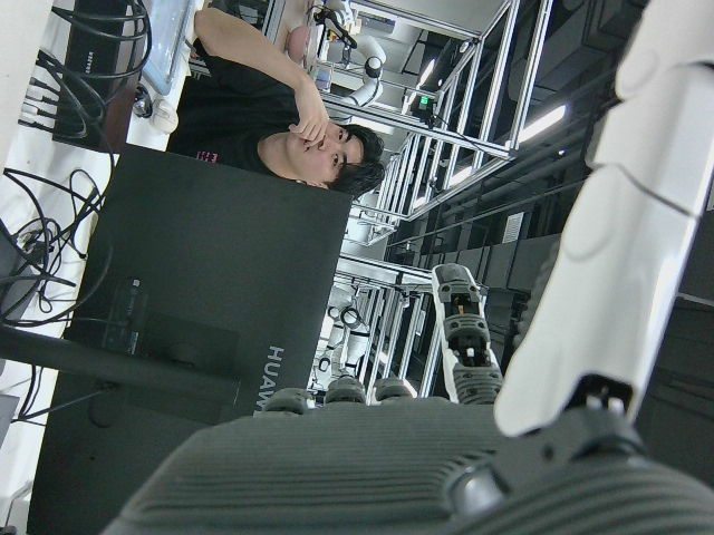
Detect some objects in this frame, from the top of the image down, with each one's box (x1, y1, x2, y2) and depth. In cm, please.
1. white computer mouse: [149, 98, 178, 134]; 106.3 cm
2. black Huawei monitor: [29, 146, 350, 535]; 66.8 cm

